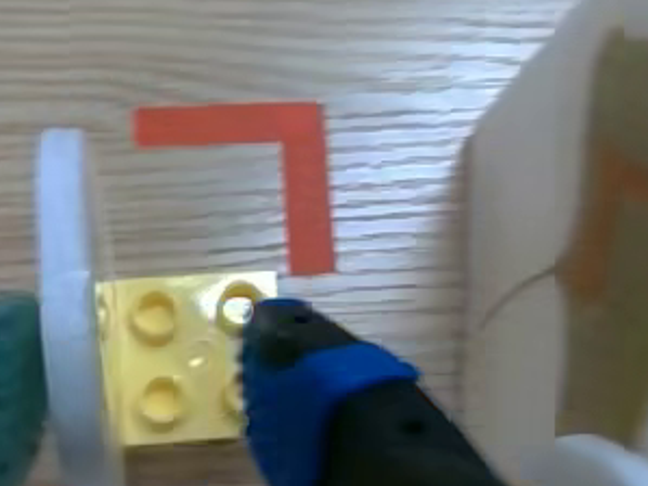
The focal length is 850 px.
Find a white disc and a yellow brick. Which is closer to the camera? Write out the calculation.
White disc: at (72, 330), depth ≈ 12.0 cm
Yellow brick: at (176, 354), depth ≈ 16.0 cm
Compare the depths: 12.0 < 16.0
Closer to the camera: white disc
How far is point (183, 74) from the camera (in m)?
0.21
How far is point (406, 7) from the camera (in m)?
0.21
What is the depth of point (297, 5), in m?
0.21
